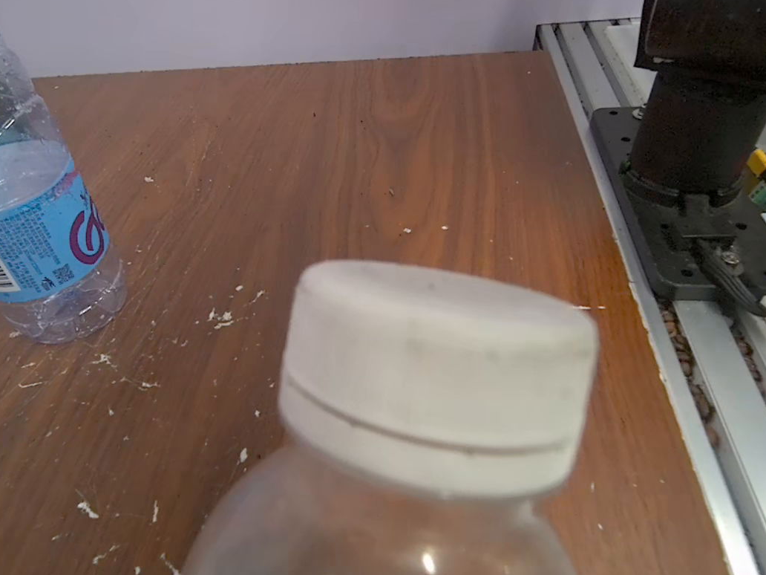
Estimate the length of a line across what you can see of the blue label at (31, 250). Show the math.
Physical size ≈ 4.4 cm
Endpoints: (12, 208), (51, 293)
Size in pixels = √((51 − 12)² + (293 − 208)²) = 94 px
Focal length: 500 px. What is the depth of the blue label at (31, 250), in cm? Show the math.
Distance from the camera = focal length × physical size / size in pixels = 500 × 4.4 / 94 = 23.4 cm
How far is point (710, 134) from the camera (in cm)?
27.4
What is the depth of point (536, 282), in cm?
29.0
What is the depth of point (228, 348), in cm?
28.0
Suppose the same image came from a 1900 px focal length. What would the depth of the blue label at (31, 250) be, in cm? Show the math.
Distance from the camera = focal length × physical size / size in pixels = 1900 × 4.4 / 94 = 88.9 cm
